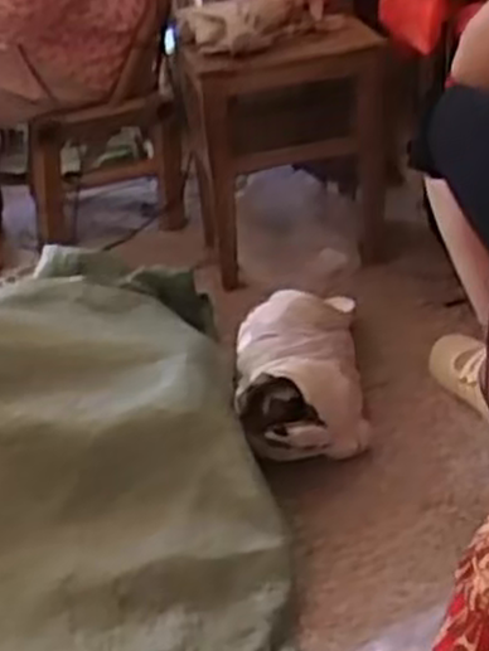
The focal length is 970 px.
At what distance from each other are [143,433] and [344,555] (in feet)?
0.952

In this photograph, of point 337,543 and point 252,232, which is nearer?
point 337,543

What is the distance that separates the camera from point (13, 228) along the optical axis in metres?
2.111

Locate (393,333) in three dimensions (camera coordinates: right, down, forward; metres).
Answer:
(0.241, 0.013, 1.585)

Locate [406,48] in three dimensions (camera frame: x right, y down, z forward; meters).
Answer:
(0.279, -0.479, 1.708)

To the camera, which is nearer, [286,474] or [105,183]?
[286,474]

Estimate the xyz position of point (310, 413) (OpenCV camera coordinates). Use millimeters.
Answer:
(84, 113, 1245)

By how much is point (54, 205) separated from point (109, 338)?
2.145 ft

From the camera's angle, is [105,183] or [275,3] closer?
[275,3]

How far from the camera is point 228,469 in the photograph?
3.864 feet

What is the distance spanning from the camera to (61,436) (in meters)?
1.209

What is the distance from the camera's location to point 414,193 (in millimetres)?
2059

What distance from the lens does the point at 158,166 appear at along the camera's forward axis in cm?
188.2

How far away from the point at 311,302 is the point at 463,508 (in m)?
0.372

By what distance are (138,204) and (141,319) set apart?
728 millimetres

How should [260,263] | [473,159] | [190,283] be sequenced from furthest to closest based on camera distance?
[260,263]
[190,283]
[473,159]

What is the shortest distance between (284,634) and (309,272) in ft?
2.660

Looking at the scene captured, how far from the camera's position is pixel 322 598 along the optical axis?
44.48 inches

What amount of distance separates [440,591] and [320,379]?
30.5 cm

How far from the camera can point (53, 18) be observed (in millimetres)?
1731

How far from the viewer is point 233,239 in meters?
1.778

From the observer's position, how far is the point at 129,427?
1.208 meters

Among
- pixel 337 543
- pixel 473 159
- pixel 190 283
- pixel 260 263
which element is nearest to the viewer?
pixel 337 543
